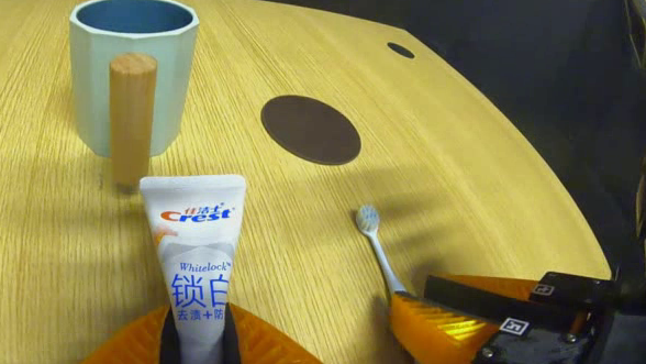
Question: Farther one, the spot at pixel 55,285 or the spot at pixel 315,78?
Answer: Of the pair the spot at pixel 55,285 and the spot at pixel 315,78, the one farther out is the spot at pixel 315,78.

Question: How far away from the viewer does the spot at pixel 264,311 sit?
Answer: The image puts the spot at pixel 264,311 at a depth of 0.192 metres.

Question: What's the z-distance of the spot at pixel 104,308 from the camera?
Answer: The range from the camera to the spot at pixel 104,308 is 0.152 metres.

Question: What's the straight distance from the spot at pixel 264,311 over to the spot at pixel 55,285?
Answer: The vector from the spot at pixel 264,311 to the spot at pixel 55,285 has a length of 0.123 metres.

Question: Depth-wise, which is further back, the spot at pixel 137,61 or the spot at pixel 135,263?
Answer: Of the spot at pixel 137,61 and the spot at pixel 135,263, the camera is farther from the spot at pixel 135,263.

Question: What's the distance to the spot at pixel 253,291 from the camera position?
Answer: Looking through the camera, the spot at pixel 253,291 is about 0.199 metres away.

